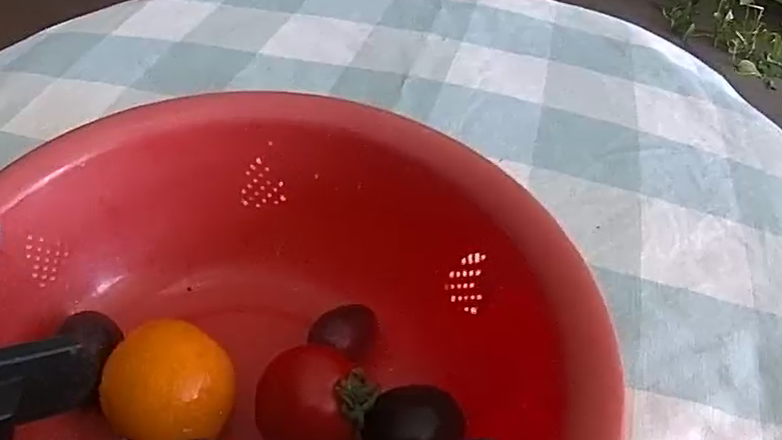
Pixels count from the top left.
<question>Width of the orange at (166, 392) please. Answer in mm. Just the number.</question>
<answer>37</answer>
<question>Which of the two, the orange at (166, 392) or the red colander bowl, is further from the camera?</question>
<answer>red colander bowl</answer>
<question>Can you tell how far the tomato at (311, 397) is from the camera, in mm? Just the number.</question>
<answer>160</answer>
<question>Please compute the straight-line distance between the red colander bowl at (244, 216) and the orange at (166, 392). Answer in mm. Just the number.</question>
<answer>80</answer>
